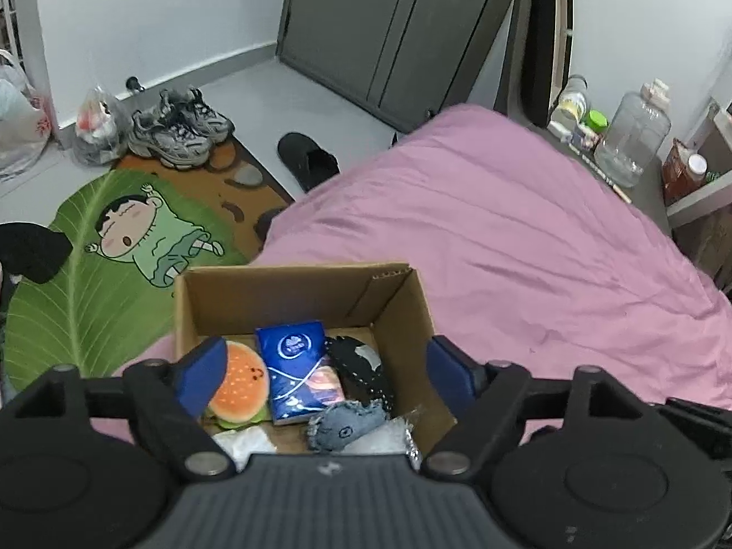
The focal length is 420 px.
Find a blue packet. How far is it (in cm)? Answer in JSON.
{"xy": [304, 384], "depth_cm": 27.6}
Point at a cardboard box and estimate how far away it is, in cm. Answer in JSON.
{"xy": [375, 304], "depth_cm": 30.5}
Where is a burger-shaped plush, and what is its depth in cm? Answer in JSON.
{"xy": [239, 401], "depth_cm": 25.2}
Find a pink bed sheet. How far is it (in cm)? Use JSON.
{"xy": [541, 271], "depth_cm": 42.6}
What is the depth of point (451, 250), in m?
0.418
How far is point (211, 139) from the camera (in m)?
1.050
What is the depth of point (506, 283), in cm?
40.8
